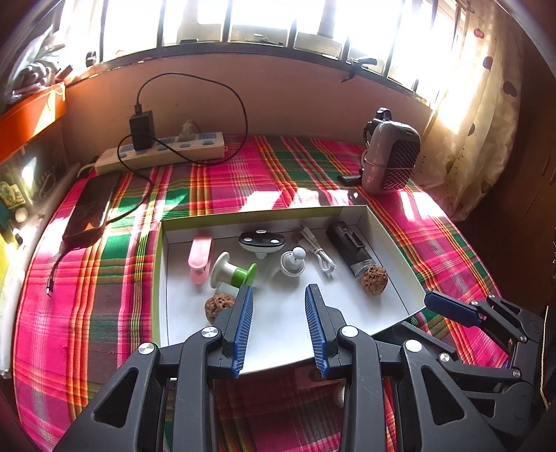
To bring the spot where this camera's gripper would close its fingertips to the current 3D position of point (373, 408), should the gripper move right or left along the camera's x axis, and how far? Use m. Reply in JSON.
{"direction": "right", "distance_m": 0.027}

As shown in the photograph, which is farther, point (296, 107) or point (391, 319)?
point (296, 107)

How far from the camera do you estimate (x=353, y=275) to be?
0.221 metres

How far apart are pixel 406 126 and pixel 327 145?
227 mm

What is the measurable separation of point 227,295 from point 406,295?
0.609 feet

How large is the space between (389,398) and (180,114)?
563 millimetres

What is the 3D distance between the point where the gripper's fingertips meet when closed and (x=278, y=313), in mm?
60

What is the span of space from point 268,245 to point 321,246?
7.2 cm

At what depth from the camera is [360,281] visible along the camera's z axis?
0.216 m

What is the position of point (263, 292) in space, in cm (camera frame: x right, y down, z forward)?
(-1.3, 5.2, 19.3)

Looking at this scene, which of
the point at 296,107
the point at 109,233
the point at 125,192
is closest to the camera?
the point at 109,233

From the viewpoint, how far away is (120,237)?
0.679 feet

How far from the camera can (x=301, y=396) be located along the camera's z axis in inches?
5.24

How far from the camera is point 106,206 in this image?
219 mm

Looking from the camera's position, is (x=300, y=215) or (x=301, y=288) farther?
(x=300, y=215)

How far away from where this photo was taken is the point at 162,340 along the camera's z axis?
130 millimetres

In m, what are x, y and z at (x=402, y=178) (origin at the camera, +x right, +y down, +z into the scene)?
(0.224, -0.104, 0.328)

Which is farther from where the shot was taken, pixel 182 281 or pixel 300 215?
pixel 300 215

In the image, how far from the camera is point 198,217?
0.198m

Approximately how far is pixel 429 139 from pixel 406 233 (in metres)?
0.547

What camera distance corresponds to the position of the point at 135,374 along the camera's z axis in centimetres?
5.2

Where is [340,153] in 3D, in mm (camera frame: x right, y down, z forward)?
(146, -195, 461)

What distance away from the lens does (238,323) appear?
8.5 cm

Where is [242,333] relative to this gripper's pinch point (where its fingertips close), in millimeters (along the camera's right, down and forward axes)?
(-15, 7, -46)

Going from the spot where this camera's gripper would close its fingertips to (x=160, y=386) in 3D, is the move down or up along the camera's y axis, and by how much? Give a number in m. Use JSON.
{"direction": "down", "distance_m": 0.020}

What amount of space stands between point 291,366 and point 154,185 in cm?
30.2

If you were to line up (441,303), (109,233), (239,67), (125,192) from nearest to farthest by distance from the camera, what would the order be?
1. (441,303)
2. (109,233)
3. (125,192)
4. (239,67)
